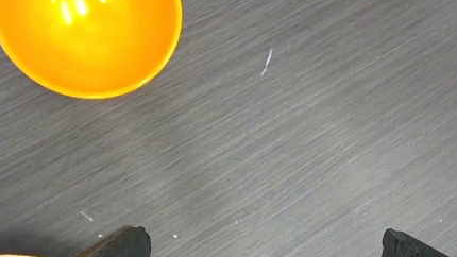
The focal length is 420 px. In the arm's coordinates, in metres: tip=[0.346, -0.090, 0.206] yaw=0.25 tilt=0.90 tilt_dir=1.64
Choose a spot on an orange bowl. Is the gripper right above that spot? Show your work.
Orange bowl: pixel (86, 7)
Going straight down, the gripper lands at: (212, 205)
Error right in the picture ≈ -0.091 m
Error up in the picture ≈ 0.141 m
Picture right, in the arm's axes = (cos(yaw), sin(yaw)) = (cos(0.25), sin(0.25)) = (0.969, 0.247)
Picture up, in the arm's axes = (-sin(yaw), cos(yaw)) = (-0.247, 0.969)
Move = error right × picture right + error up × picture up = -0.091 × (0.969, 0.247) + 0.141 × (-0.247, 0.969) = (-0.123, 0.114) m
New position = tip + move = (0.346, -0.090) + (-0.123, 0.114) = (0.223, 0.024) m
Length of the move = √((-0.123)² + 0.114²) = 0.168 m
Lined up (within 0.02 m)? 0.168 ≥ 0.02, so no
